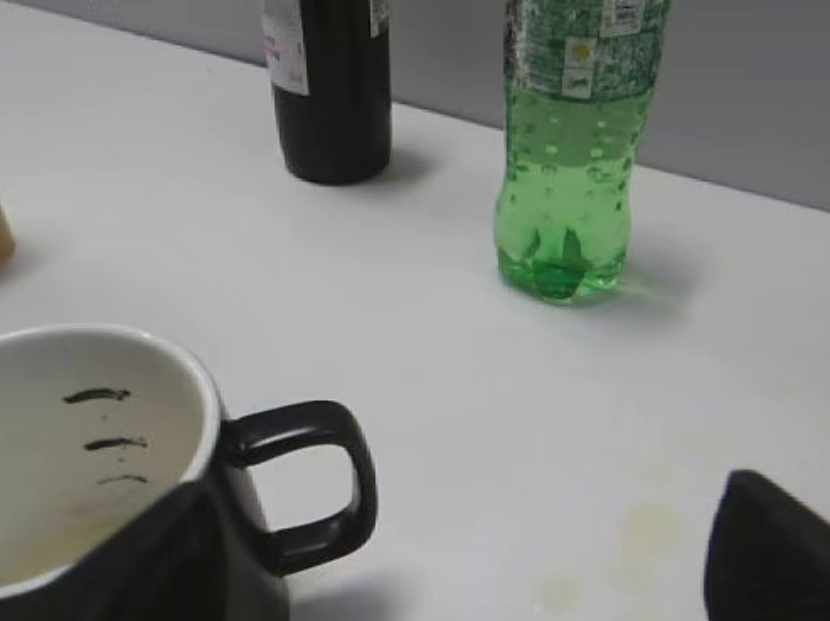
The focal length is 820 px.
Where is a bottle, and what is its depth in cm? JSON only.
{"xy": [329, 46], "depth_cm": 37.4}
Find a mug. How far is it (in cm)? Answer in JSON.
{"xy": [69, 424], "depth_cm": 21.2}
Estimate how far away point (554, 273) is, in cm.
34.5
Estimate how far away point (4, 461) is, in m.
0.21
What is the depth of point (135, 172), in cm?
42.4
